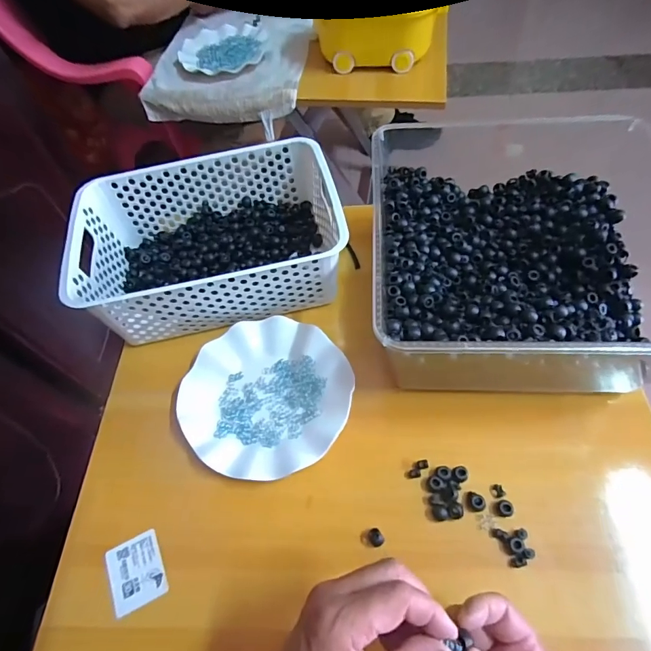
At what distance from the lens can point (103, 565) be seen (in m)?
0.404

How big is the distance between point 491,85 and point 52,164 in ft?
5.398

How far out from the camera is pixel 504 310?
1.382ft

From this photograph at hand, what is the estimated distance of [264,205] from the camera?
23.67 inches

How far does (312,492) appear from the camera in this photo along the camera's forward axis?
42.6 centimetres

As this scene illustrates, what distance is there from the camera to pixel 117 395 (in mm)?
490

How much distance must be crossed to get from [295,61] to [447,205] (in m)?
0.543

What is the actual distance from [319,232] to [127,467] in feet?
1.229

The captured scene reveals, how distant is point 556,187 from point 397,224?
19.6 cm

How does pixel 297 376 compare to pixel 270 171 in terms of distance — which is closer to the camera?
pixel 297 376

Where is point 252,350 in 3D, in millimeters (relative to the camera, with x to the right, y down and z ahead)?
(-87, 30, 506)

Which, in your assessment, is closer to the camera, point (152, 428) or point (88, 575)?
point (88, 575)

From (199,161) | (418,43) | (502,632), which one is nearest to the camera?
(502,632)

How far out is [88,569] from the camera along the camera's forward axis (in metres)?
0.403

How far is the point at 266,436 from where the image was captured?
1.492ft

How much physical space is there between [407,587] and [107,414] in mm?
375

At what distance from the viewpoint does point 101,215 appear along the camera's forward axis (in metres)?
0.551

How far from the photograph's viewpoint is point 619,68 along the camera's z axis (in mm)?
1579

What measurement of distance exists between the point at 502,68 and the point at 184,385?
6.538 ft

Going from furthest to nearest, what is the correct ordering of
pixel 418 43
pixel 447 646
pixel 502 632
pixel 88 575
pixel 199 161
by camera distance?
1. pixel 418 43
2. pixel 199 161
3. pixel 88 575
4. pixel 502 632
5. pixel 447 646

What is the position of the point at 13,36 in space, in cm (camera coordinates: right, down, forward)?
(-66.8, -61.9, 90.8)

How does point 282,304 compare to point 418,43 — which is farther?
point 418,43

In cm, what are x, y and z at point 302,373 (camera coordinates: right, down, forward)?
(-2.6, 5.6, 48.5)
